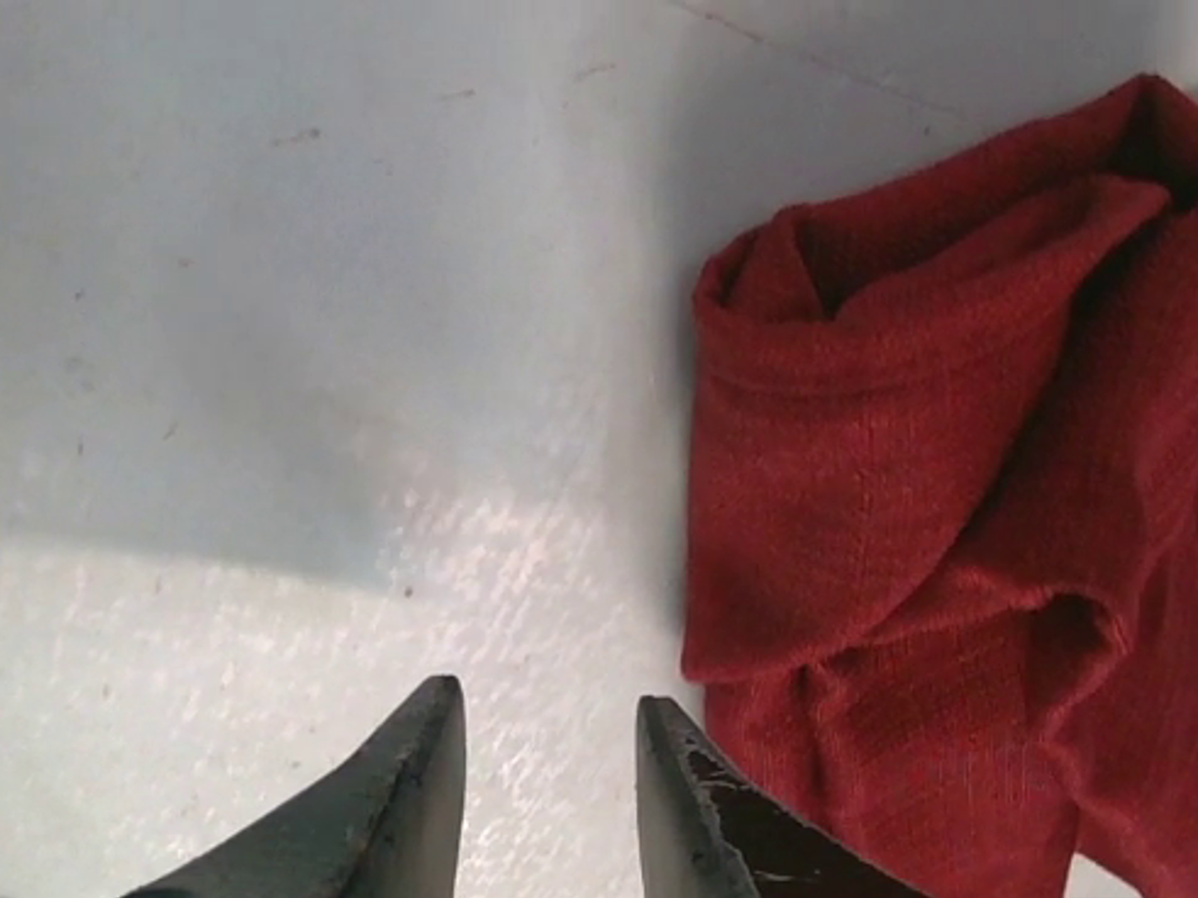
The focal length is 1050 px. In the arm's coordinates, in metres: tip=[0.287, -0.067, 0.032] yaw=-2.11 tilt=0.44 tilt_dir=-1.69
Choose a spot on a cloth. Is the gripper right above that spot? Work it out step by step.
Cloth: pixel (1055, 347)
Spot straight below the gripper: (482, 610)
Offset right in the picture ≈ 0.071 m
Offset up in the picture ≈ 0.045 m
Picture right, in the arm's axes = (cos(yaw), sin(yaw)) = (cos(-2.11), sin(-2.11)) = (-0.513, -0.858)
Picture up, in the arm's axes = (-sin(yaw), cos(yaw)) = (0.858, -0.513)
Move = offset right × picture right + offset up × picture up = 0.071 × (-0.513, -0.858) + 0.045 × (0.858, -0.513) = (0.002, -0.084) m
Goal = tip + move = (0.287, -0.067) + (0.002, -0.084) = (0.289, -0.151) m
Distance to move = √(0.002² + (-0.084)²) = 0.084 m
Lined up (within 0.02 m)? 0.084 ≥ 0.02, so no
